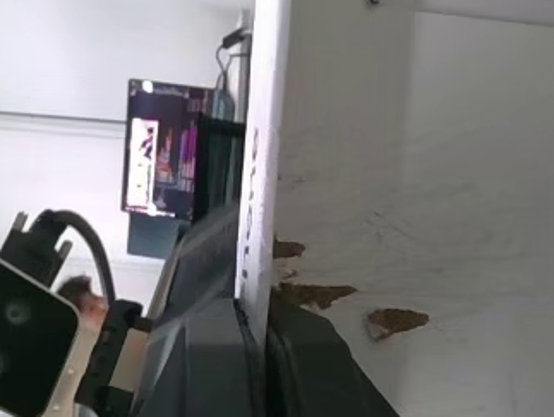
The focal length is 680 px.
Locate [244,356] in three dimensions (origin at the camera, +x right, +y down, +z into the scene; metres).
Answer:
(-0.004, 0.017, 0.076)

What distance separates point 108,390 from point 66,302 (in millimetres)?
35

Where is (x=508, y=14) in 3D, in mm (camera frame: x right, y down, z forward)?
(45, -38, 142)

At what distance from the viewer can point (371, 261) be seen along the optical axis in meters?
0.128

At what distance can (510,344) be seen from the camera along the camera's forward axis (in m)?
0.136

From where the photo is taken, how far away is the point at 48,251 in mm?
211

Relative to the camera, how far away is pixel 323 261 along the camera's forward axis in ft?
0.413

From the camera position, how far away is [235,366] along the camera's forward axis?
75 mm

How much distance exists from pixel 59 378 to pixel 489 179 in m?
0.133

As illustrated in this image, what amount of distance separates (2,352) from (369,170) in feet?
0.390

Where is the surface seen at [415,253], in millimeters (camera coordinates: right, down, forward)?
(25, 8, 130)

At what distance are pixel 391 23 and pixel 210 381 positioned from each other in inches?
3.51

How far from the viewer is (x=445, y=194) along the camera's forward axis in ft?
0.434

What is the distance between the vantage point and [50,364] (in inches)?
7.53

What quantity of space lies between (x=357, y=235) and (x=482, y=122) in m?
0.033

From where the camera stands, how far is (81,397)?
0.180 metres

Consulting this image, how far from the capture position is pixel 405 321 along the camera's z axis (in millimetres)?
130

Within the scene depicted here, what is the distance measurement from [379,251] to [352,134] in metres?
0.022
